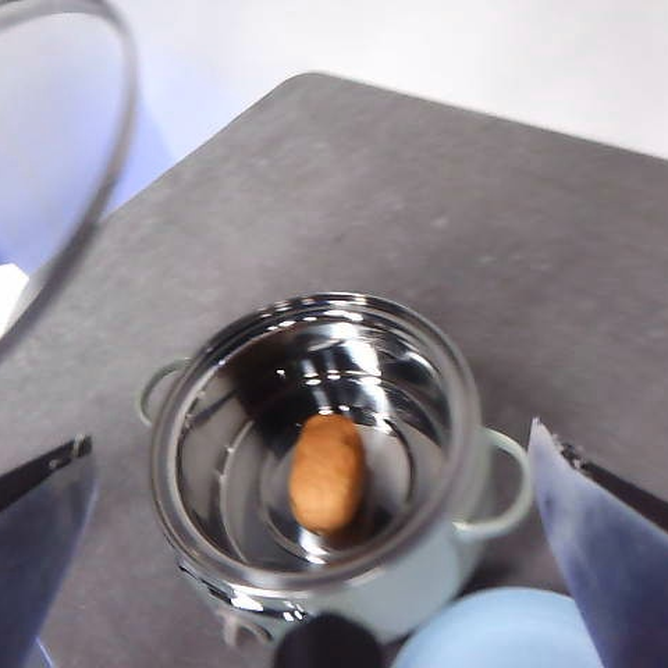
Tell me if the oval brown-orange potato is wider than 0.039 m.
[1] No
[2] Yes
Answer: 2
distance camera the shiny steel bowl
[1] 0.251 m
[2] 0.535 m
[3] 0.366 m
[4] 0.172 m
Answer: 2
If you measured the oval brown-orange potato with a tape, what would you get along its longest side?
[1] 0.563 m
[2] 0.302 m
[3] 0.162 m
[4] 0.087 m
Answer: 4
Not the pixel distance, the real one: how far is the shiny steel bowl at (x=231, y=432) from the oval brown-orange potato at (x=326, y=473)?
[1] 0.122 m
[2] 0.063 m
[3] 0.236 m
[4] 0.458 m
Answer: 1
What's the depth to the oval brown-orange potato?
[1] 1.129 m
[2] 0.444 m
[3] 0.708 m
Answer: 2
